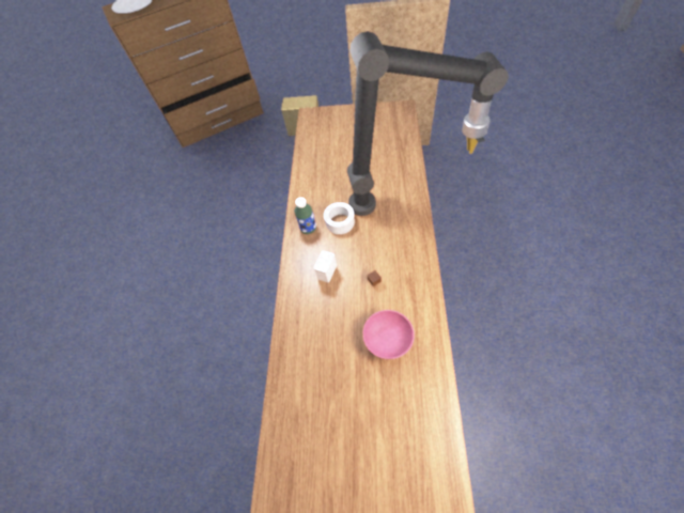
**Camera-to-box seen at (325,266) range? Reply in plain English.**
In camera coordinates, the box seen at (325,266) has a depth of 1.14 meters.

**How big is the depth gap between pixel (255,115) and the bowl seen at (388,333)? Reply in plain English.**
Compared with the bowl seen at (388,333), pixel (255,115) is farther from the lens by 1.65 meters.

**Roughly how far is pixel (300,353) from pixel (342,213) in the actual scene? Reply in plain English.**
Going straight from pixel (300,353) to pixel (342,213) covers 0.53 meters.

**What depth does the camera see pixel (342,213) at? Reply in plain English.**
In camera coordinates, pixel (342,213) has a depth of 1.33 meters.

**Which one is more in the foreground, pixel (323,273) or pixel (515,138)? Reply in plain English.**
Of pixel (323,273) and pixel (515,138), the shallower in depth is pixel (323,273).

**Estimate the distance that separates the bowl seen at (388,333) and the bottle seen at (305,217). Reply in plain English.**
Between the bowl seen at (388,333) and the bottle seen at (305,217), the distance is 0.47 meters.

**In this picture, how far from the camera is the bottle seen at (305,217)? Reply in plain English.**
From where the picture was taken, the bottle seen at (305,217) is about 1.22 meters away.

